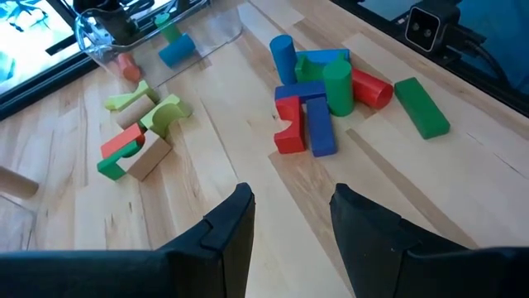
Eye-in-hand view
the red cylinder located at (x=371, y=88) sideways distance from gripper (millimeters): 104 right
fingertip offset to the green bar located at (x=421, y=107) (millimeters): 150 right, then 4 up, then 179 forward
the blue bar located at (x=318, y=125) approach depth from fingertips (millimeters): 198
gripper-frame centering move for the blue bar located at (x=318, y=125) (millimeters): 47 right, then 20 down
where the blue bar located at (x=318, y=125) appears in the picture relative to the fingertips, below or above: above
